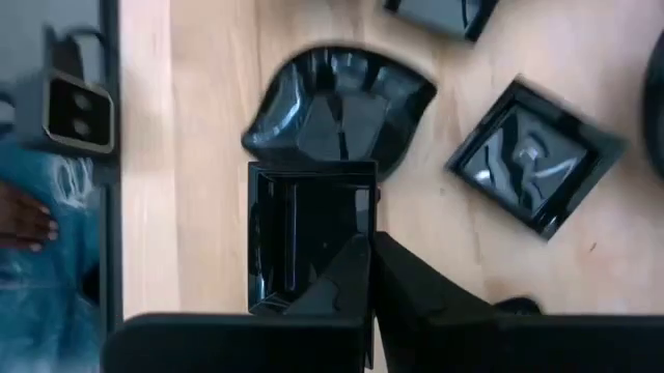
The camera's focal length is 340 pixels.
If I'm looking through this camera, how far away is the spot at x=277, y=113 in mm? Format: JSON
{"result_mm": 187}
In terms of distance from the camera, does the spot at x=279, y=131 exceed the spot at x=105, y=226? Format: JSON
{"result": false}
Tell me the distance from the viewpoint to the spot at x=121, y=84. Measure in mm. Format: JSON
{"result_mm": 250}
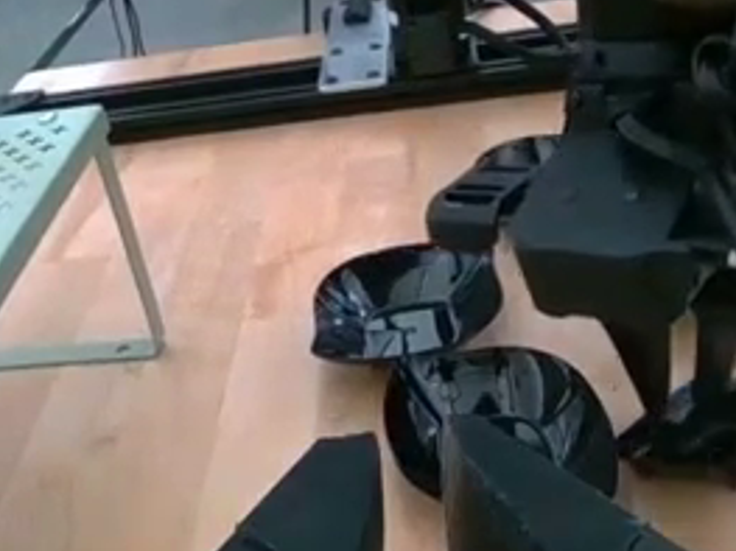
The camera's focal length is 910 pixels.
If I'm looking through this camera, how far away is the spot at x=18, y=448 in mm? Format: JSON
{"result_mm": 420}
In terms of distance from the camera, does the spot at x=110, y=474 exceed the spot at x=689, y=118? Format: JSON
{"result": true}
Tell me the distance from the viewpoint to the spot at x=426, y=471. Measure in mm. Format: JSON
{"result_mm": 353}
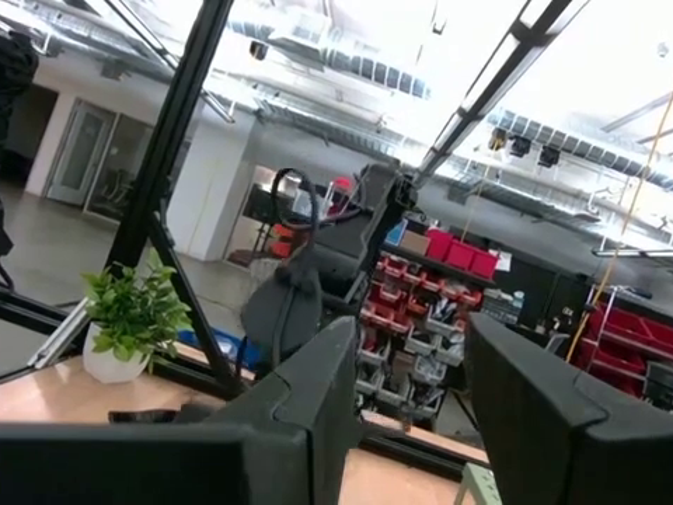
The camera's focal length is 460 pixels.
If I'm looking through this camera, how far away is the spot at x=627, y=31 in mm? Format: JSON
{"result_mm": 2724}
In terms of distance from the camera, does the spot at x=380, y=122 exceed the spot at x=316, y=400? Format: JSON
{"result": true}
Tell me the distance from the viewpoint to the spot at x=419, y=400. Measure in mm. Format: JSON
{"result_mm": 2684}
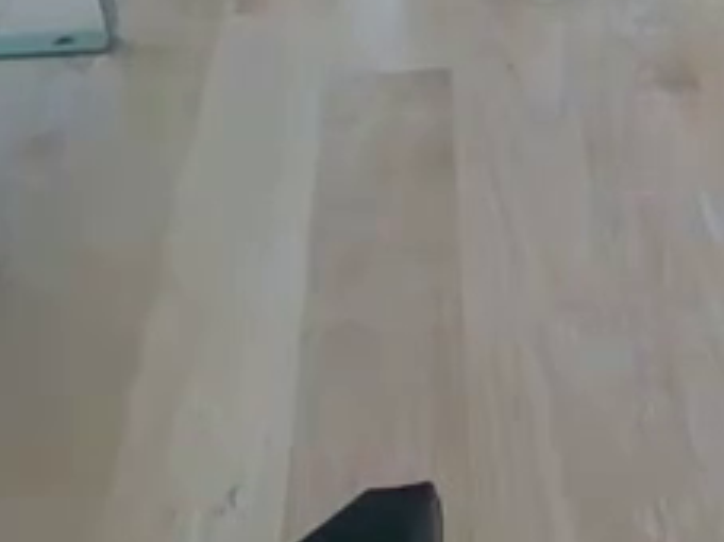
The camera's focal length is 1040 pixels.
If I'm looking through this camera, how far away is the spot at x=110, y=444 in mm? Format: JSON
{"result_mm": 282}
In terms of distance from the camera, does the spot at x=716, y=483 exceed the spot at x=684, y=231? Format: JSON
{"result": false}
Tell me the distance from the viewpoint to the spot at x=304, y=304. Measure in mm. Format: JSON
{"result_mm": 312}
